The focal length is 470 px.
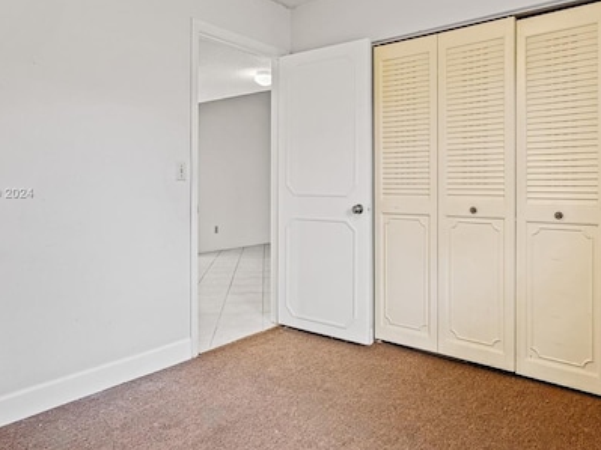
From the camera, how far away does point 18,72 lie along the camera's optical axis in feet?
6.88

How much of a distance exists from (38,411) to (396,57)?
2.69 metres

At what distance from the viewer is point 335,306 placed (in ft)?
10.4

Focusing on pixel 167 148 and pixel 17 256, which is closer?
pixel 17 256

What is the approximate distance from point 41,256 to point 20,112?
2.17 feet

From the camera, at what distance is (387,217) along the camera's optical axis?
3.01 metres

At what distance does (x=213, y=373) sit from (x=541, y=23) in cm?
258

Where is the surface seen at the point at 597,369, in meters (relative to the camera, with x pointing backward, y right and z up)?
(-2.28, 1.46, -0.70)

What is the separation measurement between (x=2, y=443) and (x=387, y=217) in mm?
2231

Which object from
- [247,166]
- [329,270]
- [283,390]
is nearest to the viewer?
[283,390]

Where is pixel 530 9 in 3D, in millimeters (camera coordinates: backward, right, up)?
(-2356, 1224, 1144)

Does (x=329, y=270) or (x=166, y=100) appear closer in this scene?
(x=166, y=100)

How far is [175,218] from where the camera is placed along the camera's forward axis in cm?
278

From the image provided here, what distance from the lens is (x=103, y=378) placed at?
2.50 metres

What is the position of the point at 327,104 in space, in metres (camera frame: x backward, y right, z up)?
(-3.10, 0.19, 0.82)

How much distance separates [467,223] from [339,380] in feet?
3.71

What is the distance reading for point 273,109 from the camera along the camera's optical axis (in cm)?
341

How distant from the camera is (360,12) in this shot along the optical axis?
9.86 ft

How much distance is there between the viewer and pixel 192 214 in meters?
2.87

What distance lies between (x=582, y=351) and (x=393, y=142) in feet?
5.06

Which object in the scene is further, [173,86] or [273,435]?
[173,86]

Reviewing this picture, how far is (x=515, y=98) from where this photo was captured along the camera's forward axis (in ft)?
7.95

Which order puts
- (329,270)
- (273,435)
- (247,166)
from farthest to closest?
(247,166) > (329,270) > (273,435)
